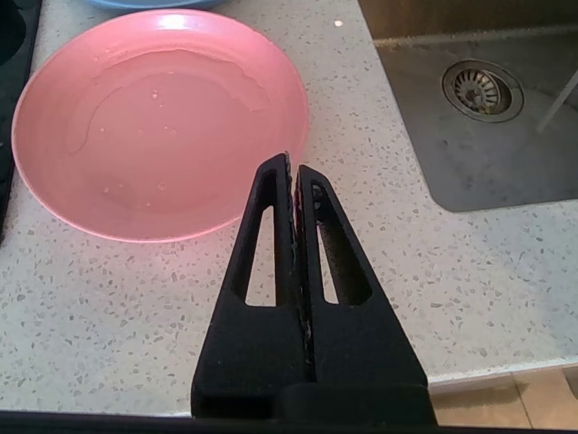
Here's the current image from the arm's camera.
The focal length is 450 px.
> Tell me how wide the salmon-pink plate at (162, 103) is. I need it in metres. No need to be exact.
0.19 metres
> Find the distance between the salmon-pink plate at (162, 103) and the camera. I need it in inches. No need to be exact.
13 inches
